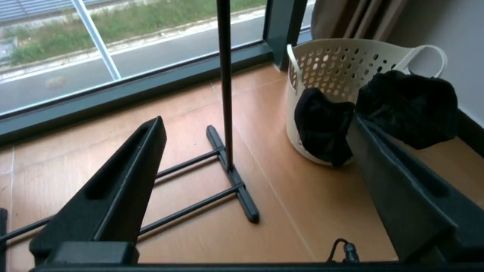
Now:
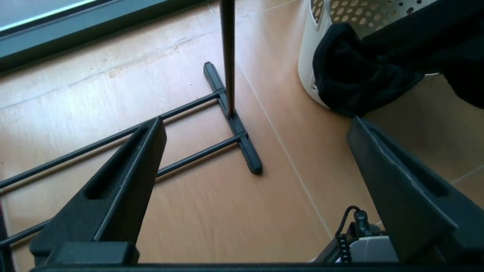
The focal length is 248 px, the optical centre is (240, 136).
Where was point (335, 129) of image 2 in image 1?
[322, 180]
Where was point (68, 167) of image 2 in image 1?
hidden
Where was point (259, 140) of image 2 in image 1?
[255, 191]
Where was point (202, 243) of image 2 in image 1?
out of view
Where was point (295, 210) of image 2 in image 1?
[291, 256]
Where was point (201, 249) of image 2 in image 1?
out of view
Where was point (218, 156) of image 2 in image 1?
[219, 206]
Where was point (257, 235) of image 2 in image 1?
out of view
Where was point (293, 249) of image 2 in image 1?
out of view
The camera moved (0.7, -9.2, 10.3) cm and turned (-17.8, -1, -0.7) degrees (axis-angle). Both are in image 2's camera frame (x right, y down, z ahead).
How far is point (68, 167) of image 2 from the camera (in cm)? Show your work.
Same point in image 1: hidden, so can't triangulate
Estimated depth ≈ 73.2 cm
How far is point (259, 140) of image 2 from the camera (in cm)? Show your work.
Same point in image 1: (255, 191)
Lens distortion: small
Without the rotation = (255, 191) rotated by (17.8, 1, 0.7) degrees = (259, 113)
Shift in y = 113 − 140 = -27 px
Pixels from centre = 113 − 136 = -23 px
Depth = (focal length × move down − pixels from centre × move ahead) / shift = (248 × (-9.2) − (-23) × 10.3) / (-27) = (-2281.6 − (-236.9)) / (-27) = -2044.7 / (-27) = 75.7 cm
